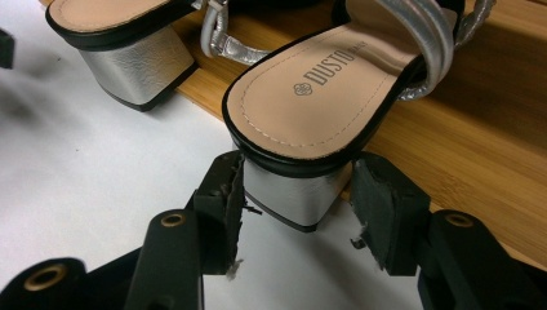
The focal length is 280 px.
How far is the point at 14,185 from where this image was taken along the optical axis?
0.165 metres

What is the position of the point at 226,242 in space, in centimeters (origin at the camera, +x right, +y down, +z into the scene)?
(-1.2, 2.2, 7.1)

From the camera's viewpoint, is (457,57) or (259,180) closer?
(259,180)

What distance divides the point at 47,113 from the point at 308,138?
0.647ft

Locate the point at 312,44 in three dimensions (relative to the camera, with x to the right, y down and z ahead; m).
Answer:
(0.016, -0.044, 0.112)

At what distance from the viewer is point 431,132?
0.515ft

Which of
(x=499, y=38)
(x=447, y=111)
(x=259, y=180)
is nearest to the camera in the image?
(x=259, y=180)

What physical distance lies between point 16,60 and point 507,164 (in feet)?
1.109

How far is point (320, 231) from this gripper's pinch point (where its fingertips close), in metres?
0.045

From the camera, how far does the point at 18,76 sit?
8.16 inches

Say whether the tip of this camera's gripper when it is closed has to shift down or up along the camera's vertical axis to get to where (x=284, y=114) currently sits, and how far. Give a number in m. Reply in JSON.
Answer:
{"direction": "up", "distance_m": 0.019}

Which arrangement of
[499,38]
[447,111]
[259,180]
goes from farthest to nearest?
[499,38] > [447,111] > [259,180]

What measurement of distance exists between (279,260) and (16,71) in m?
0.239

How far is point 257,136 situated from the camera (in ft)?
0.272

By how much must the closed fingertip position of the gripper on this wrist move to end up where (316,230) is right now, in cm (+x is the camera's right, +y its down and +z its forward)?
(1.3, 3.1, 2.8)

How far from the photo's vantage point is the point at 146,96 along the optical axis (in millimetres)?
164

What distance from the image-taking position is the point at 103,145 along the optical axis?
0.570 feet

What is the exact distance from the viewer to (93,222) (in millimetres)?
151

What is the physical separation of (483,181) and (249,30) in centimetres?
17.5

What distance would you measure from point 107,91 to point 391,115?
17.1 centimetres

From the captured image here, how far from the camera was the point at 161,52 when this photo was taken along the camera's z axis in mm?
156

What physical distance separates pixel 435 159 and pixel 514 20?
13.3cm

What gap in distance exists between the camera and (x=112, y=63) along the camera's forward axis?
5.74 inches

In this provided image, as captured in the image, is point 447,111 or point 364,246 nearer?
point 364,246

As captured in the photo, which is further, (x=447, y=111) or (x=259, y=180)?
(x=447, y=111)

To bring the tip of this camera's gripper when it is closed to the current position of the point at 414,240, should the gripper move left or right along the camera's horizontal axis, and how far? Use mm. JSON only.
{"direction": "right", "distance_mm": 26}

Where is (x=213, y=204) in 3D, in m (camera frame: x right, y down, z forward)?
(-0.015, 0.012, 0.069)
